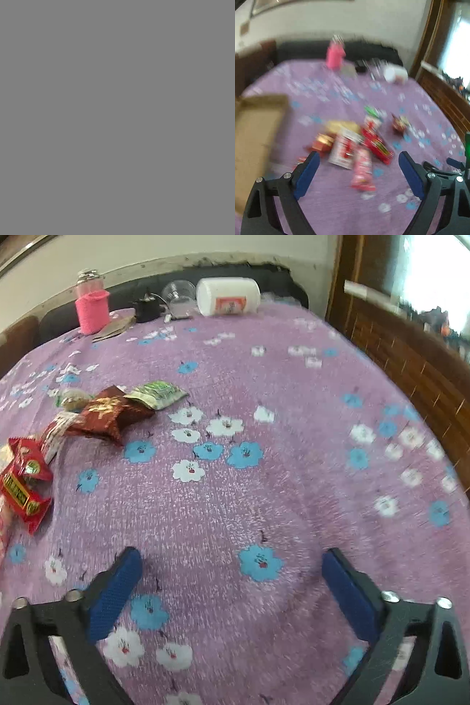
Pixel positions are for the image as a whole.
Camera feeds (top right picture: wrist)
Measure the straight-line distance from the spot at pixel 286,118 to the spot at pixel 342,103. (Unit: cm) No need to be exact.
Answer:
Straight line: 17 centimeters.
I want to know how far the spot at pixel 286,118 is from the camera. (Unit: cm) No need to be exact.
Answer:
That's 24 centimeters.
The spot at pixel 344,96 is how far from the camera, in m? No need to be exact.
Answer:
0.36 meters or so.
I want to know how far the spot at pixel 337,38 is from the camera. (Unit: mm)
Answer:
Roughly 458 millimeters.
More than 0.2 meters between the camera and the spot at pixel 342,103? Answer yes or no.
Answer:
Yes.
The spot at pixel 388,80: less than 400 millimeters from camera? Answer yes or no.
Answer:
No.
